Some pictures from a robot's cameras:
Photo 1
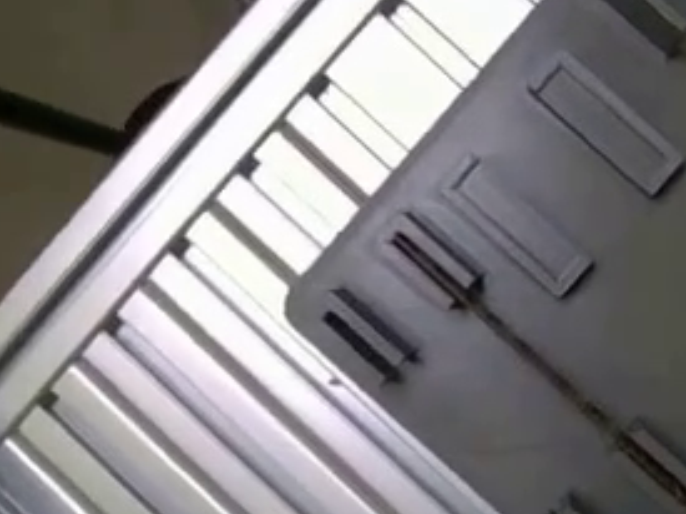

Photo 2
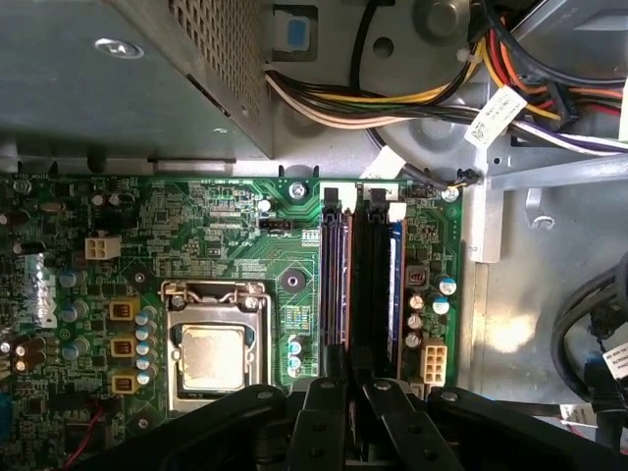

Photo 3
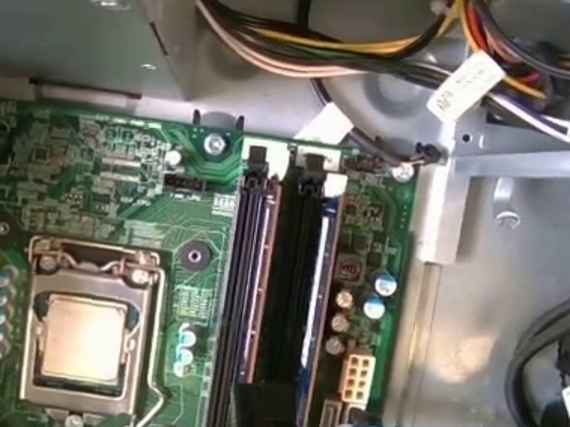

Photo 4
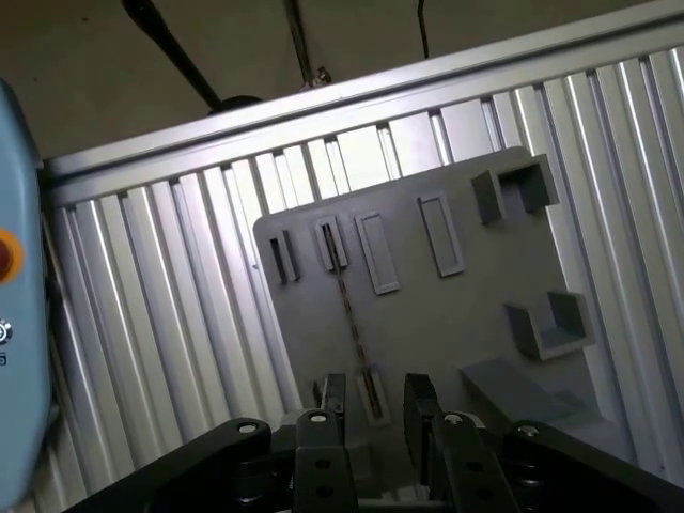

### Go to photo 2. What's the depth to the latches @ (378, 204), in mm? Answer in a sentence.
The camera is separated from the latches @ (378, 204) by 168 mm.

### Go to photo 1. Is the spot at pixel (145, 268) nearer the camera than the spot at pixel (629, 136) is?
No.

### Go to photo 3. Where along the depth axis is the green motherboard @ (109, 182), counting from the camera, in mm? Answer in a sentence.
The camera is separated from the green motherboard @ (109, 182) by 222 mm.

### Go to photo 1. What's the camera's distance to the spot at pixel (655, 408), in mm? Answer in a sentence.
The spot at pixel (655, 408) appears at a camera distance of 336 mm.

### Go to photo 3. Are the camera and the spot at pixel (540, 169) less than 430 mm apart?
Yes.

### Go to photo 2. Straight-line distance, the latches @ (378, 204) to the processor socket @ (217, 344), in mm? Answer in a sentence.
A string stretched from the latches @ (378, 204) to the processor socket @ (217, 344) would measure 101 mm.

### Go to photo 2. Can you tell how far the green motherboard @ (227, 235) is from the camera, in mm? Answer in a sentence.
The green motherboard @ (227, 235) has a depth from the camera of 187 mm.

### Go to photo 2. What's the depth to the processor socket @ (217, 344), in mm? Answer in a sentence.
The distance from the camera to the processor socket @ (217, 344) is 187 mm.

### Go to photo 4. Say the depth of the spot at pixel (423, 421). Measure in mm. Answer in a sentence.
In camera coordinates, the spot at pixel (423, 421) has a depth of 120 mm.

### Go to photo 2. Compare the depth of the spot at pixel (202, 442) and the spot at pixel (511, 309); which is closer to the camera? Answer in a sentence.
Between the spot at pixel (202, 442) and the spot at pixel (511, 309), the one that comes first in depth is the spot at pixel (202, 442).

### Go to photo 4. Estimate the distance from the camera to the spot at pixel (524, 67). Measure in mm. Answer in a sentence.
From the lens, the spot at pixel (524, 67) is about 308 mm away.

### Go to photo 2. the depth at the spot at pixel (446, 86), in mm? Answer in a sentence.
The camera is separated from the spot at pixel (446, 86) by 174 mm.

